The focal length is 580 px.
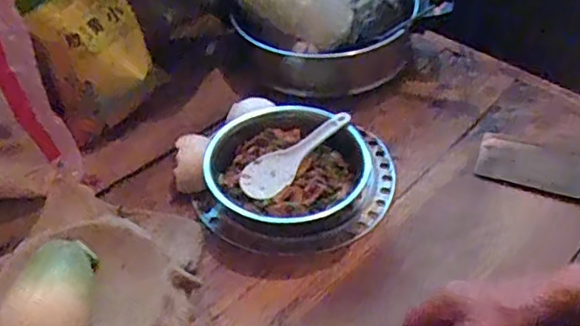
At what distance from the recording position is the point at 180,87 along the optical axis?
3.150ft

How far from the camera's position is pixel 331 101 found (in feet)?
3.034

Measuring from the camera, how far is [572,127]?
85.5cm

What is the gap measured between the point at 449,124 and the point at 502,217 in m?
0.177

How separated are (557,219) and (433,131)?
21.5 cm

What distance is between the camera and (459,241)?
0.750 metres

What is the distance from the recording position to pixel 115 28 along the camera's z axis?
2.742 ft

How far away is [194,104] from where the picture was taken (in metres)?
0.972

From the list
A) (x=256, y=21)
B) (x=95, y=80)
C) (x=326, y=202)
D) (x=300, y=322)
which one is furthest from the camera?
(x=256, y=21)

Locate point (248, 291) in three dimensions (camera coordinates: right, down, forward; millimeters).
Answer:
(-50, 155, 700)

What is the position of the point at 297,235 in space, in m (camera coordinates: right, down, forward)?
(0.010, 0.094, 0.749)

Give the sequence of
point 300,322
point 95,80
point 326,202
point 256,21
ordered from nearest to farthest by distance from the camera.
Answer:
point 300,322
point 326,202
point 95,80
point 256,21

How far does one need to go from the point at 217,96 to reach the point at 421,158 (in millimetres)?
348

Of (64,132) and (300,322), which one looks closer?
(300,322)

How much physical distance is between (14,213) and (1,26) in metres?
0.256

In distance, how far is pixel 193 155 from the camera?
30.86 inches

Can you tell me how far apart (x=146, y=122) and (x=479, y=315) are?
2.265 feet

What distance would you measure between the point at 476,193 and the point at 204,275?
382 millimetres

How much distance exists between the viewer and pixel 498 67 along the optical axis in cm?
96.1

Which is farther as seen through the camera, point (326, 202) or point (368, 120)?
point (368, 120)

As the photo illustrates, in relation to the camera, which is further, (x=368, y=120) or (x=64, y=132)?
(x=368, y=120)

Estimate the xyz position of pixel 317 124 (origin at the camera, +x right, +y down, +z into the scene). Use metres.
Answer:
(0.039, -0.054, 0.815)

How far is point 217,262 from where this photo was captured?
2.401ft
